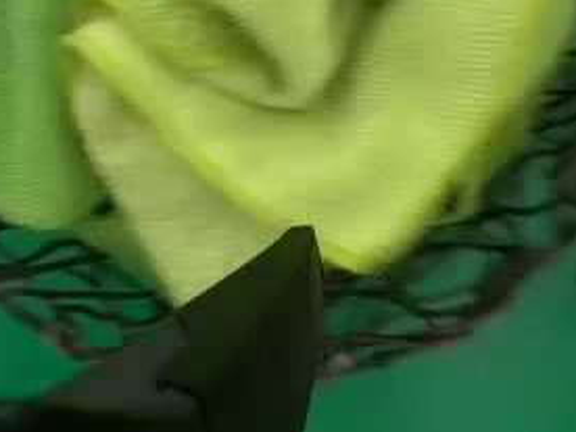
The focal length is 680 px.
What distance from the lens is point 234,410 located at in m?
0.069

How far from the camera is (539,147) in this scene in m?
0.284

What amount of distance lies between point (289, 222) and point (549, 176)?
136 millimetres

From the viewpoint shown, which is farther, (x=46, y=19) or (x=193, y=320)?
(x=46, y=19)

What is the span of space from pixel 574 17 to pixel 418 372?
19.0 centimetres

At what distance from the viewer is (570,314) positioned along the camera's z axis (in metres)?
0.338

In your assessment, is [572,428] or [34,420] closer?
[34,420]

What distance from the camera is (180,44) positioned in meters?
0.197

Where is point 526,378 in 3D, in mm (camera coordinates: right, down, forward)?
(123, 83, 341)

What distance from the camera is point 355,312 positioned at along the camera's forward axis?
0.282 meters

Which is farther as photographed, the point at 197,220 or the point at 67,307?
the point at 67,307

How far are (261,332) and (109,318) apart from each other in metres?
0.209

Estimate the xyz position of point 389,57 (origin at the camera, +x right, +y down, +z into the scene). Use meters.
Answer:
(0.030, -0.047, 0.197)

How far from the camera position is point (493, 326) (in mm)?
341

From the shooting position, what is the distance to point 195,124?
20.2 centimetres

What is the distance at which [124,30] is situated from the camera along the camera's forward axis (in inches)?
7.90

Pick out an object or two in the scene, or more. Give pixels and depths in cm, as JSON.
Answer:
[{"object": "thin dark netting", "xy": [412, 291], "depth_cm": 27.6}]

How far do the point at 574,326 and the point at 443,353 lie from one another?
70 millimetres
